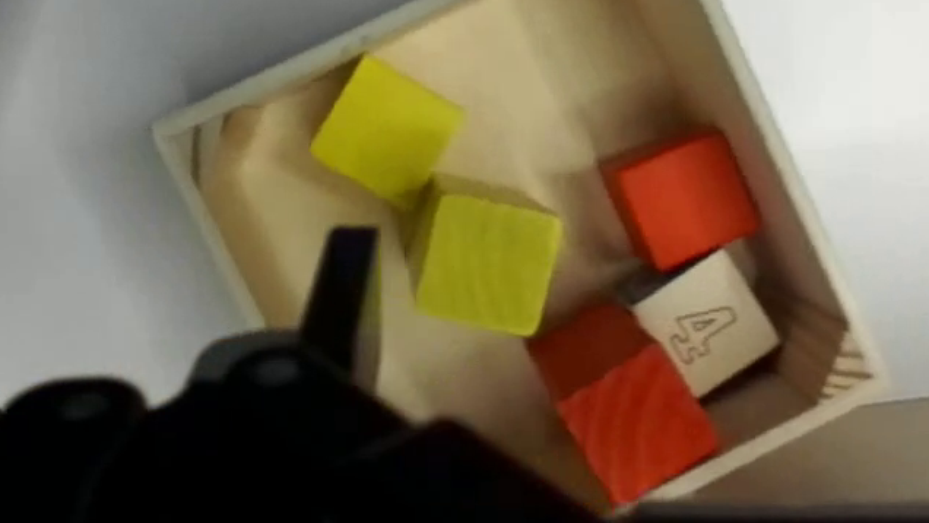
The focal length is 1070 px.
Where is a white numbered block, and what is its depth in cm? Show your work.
Pixel: (709, 325)
Opposite edges: (674, 275), (738, 373)
Span in the image = √((738 - 674)² + (373 - 275)²) = 117 px
True span ≈ 3.1 cm
Depth = focal length · true span / span in the image = 1070 · 3.1 / 117 = 28.4 cm
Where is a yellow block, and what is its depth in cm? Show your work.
Pixel: (488, 262)
Opposite edges: (416, 246), (552, 278)
Span in the image = √((552 - 416)² + (278 - 246)²) = 140 px
True span ≈ 3.2 cm
Depth = focal length · true span / span in the image = 1070 · 3.2 / 140 = 24.5 cm
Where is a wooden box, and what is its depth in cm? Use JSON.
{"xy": [414, 10], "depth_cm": 24.7}
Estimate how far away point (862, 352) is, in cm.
25.4
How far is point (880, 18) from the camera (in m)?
0.31
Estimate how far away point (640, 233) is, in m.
0.28
